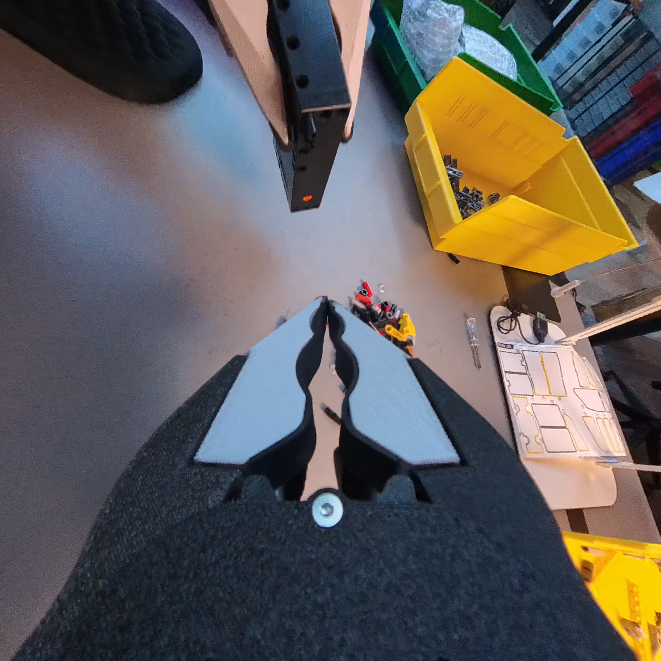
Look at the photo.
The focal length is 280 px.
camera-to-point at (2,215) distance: 17.2 cm
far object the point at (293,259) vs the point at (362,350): the point at (293,259)
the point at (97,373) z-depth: 16.5 cm
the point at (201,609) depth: 4.0 cm
